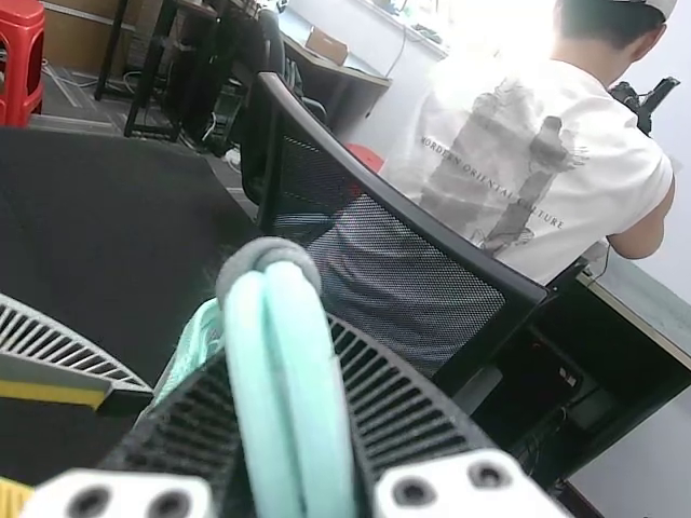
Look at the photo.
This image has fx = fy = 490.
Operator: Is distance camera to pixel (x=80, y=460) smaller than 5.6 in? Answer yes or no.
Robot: no
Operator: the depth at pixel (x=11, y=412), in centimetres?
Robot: The distance from the camera to pixel (x=11, y=412) is 32.3 cm.
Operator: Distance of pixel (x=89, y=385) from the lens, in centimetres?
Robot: Measured from the camera, pixel (x=89, y=385) is 15.2 cm away.
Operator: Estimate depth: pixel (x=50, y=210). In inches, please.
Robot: In this image, the depth of pixel (x=50, y=210) is roughly 18.6 in.
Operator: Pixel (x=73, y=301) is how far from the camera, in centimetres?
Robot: Pixel (x=73, y=301) appears at a camera distance of 41.1 cm.
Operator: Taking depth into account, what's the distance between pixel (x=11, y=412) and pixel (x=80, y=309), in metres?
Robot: Going straight from pixel (x=11, y=412) to pixel (x=80, y=309) covers 0.106 m.
